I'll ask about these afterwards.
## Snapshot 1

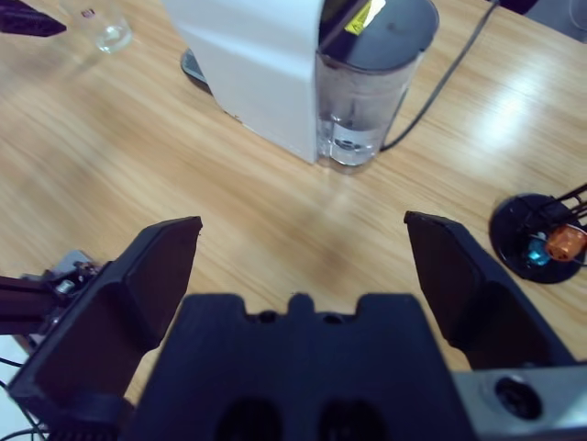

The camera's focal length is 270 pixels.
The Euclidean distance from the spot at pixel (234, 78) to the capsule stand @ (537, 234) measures 37.4 cm.
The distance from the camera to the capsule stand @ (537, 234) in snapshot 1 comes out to 28.8 cm.
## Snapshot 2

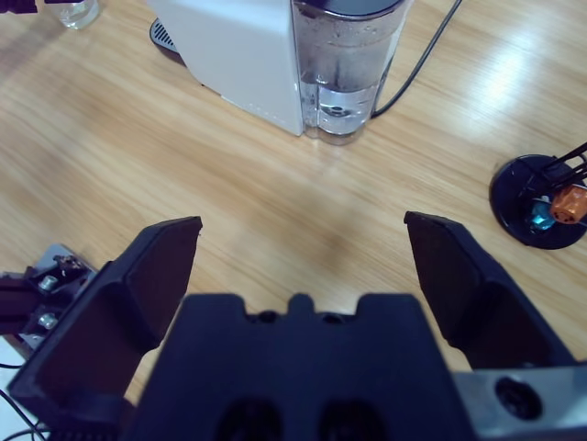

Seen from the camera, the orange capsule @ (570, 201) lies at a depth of 23.6 cm.
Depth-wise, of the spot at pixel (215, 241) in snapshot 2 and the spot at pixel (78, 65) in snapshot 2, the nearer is the spot at pixel (215, 241) in snapshot 2.
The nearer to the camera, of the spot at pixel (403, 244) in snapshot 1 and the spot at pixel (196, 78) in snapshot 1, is the spot at pixel (403, 244) in snapshot 1.
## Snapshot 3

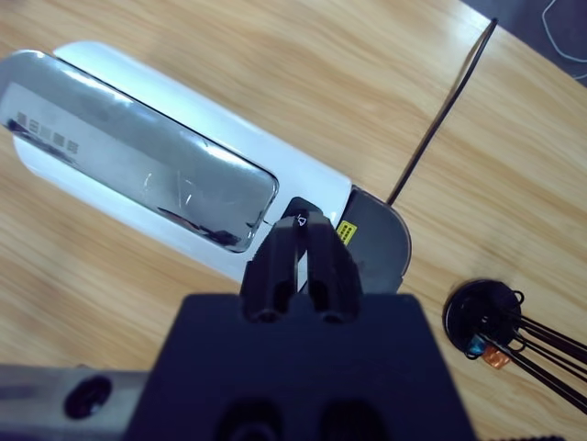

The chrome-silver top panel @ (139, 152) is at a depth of 14.7 cm.
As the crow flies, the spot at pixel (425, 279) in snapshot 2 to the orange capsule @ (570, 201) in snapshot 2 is 23.9 cm.
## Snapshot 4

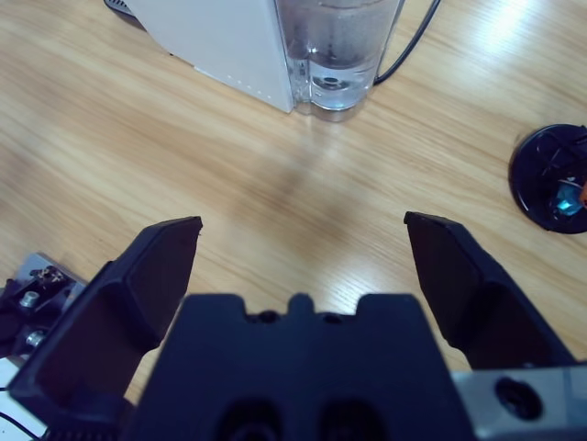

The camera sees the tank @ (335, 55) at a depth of 19.3 cm.
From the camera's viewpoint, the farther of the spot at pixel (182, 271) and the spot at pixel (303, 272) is the spot at pixel (303, 272).
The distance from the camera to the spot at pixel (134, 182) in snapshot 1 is 38.2 cm.
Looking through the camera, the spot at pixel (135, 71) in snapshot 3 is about 16.1 cm away.
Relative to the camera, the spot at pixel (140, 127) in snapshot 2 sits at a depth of 36.7 cm.
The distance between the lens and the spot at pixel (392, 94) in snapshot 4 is 29.0 cm.
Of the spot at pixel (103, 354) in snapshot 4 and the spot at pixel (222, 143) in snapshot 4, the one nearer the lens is the spot at pixel (103, 354) in snapshot 4.
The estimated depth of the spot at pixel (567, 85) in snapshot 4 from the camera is 27.5 cm.
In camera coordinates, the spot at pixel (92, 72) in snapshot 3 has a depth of 14.9 cm.
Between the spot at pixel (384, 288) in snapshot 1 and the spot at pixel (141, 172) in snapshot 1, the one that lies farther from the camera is the spot at pixel (141, 172) in snapshot 1.
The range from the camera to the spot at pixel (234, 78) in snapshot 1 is 30.9 cm.
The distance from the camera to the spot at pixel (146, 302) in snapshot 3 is 37.7 cm.
